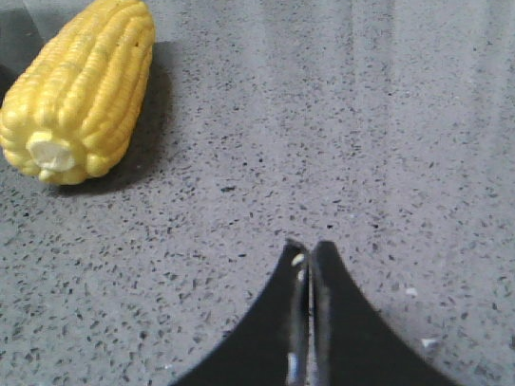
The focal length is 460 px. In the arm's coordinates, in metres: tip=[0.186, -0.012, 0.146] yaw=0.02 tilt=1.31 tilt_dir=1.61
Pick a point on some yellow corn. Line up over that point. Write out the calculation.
Yellow corn: pixel (70, 111)
Where the gripper would land: (323, 356)
Offset right in the image ≈ -0.090 m
Offset up in the image ≈ 0.084 m
Image right, in the arm's axes = (cos(yaw), sin(yaw)) = (cos(0.02), sin(0.02)) = (1.000, 0.020)
Image up, in the arm's axes = (-sin(yaw), cos(yaw)) = (-0.020, 1.000)
Move = offset right * image right + offset up * image up = -0.090 * (1.000, 0.020) + 0.084 * (-0.020, 1.000) = (-0.092, 0.082) m
Target = tip + move = (0.186, -0.012) + (-0.092, 0.082) = (0.094, 0.070) m
Length of the move = sqrt((-0.092)^2 + 0.082^2) = 0.123 m
Already lined up (within 0.02 m)? 0.123 >= 0.02, so no
